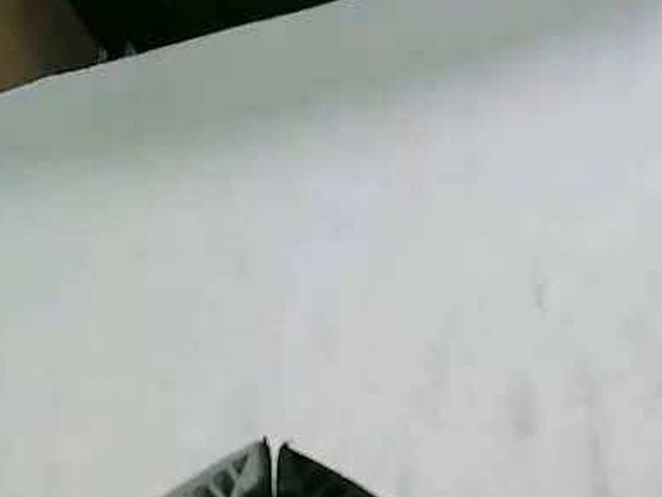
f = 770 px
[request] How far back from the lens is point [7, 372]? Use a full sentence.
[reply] From the lens, point [7, 372] is about 29.6 cm away.
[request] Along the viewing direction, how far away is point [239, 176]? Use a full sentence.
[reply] The picture puts point [239, 176] at a depth of 34.6 cm.
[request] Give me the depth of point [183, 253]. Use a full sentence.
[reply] Point [183, 253] sits 31.8 cm from the camera.
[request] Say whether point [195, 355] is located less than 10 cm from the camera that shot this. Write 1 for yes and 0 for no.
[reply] 0
